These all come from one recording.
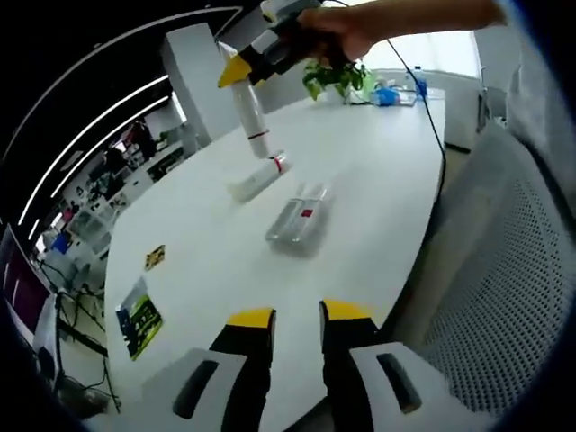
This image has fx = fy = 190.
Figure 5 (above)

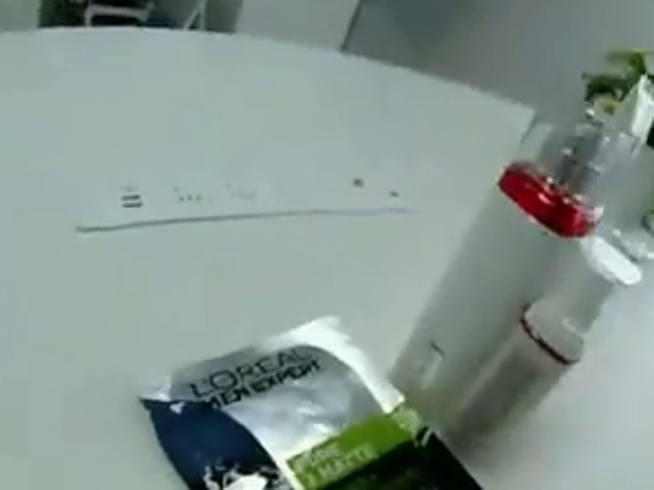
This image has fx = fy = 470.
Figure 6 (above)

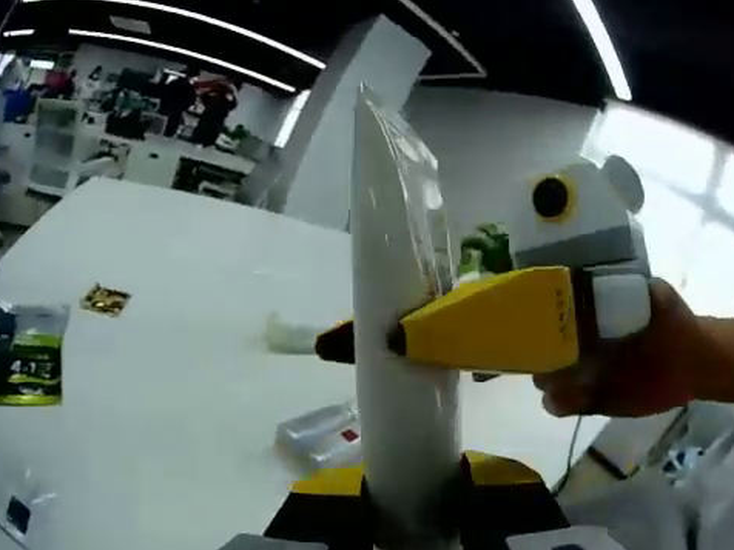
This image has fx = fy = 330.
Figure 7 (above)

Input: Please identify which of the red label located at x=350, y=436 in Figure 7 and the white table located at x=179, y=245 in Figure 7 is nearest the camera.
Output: Looks like the red label.
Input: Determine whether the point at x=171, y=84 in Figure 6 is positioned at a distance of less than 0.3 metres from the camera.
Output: no
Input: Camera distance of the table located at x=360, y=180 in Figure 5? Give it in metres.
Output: I'd say 0.333 metres.
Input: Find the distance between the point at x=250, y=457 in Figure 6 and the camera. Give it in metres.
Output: The point at x=250, y=457 in Figure 6 sits about 0.171 metres away.
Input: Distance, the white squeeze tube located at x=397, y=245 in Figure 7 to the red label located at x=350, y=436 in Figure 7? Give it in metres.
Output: Close to 0.249 metres.
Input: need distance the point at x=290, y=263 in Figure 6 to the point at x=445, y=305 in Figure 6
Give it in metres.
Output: About 0.126 metres apart.
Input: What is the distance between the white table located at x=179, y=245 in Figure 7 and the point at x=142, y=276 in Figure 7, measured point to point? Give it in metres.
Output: Somewhere around 0.169 metres.
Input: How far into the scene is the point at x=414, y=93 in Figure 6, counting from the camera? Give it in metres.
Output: Around 0.845 metres.
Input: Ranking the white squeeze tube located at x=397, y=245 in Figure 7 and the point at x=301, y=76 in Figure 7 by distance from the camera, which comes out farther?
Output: My answer is the point at x=301, y=76 in Figure 7.
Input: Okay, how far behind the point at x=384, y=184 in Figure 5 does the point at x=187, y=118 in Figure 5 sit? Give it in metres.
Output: Close to 2.159 metres.
